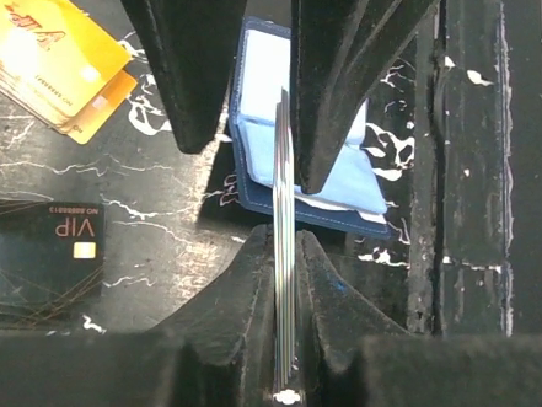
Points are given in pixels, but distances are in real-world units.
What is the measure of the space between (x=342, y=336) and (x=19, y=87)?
0.280 m

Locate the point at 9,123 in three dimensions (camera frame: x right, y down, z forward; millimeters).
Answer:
(-146, -45, 301)

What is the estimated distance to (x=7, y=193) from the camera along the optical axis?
0.295 meters

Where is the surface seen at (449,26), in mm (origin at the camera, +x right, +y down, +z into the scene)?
(159, -157, 458)

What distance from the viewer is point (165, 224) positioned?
1.071 feet

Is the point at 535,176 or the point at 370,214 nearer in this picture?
the point at 370,214

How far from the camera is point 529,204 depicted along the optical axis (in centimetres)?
45.3

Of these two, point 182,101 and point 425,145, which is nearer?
point 182,101

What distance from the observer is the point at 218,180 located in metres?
0.345

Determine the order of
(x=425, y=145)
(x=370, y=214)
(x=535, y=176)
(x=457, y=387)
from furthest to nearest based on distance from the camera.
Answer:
(x=535, y=176) > (x=425, y=145) > (x=370, y=214) > (x=457, y=387)

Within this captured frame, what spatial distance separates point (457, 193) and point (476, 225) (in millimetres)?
30

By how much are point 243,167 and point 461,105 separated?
23.3 cm

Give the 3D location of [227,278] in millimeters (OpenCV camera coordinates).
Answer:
(-8, 15, 106)

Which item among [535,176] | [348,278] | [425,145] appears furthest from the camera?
[535,176]

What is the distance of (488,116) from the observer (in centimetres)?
45.8

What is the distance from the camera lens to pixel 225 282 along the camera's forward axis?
0.344 ft

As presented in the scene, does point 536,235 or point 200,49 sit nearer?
point 200,49

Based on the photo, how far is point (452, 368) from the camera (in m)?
0.032

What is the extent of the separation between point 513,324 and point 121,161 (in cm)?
32.4

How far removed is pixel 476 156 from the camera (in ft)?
1.454

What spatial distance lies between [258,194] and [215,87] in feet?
0.504

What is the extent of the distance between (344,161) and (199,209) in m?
0.102

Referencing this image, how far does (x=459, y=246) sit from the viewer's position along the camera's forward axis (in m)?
0.418
